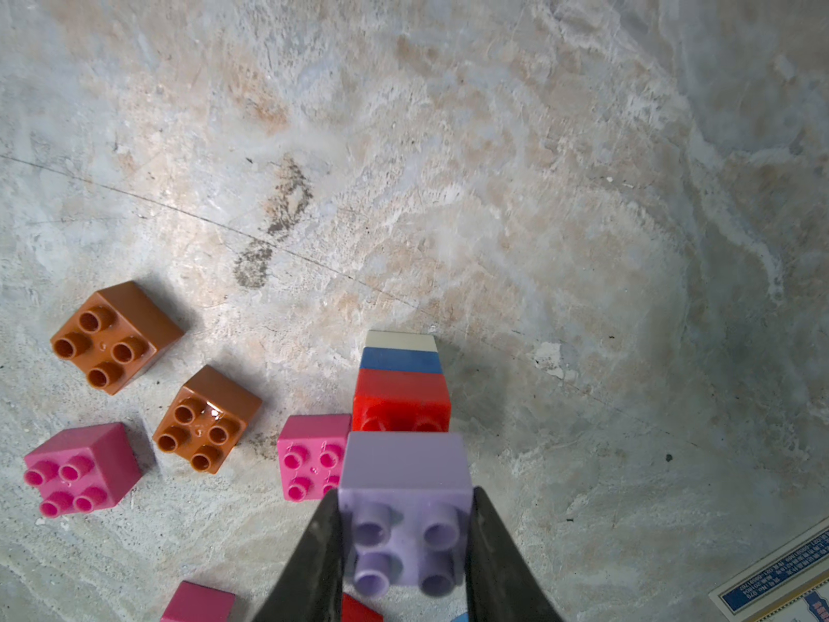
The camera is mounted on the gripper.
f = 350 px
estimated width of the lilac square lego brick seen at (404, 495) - 0.031 meters
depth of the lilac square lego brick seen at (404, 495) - 0.083 meters
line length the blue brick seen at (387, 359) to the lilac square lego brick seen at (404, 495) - 0.059 meters
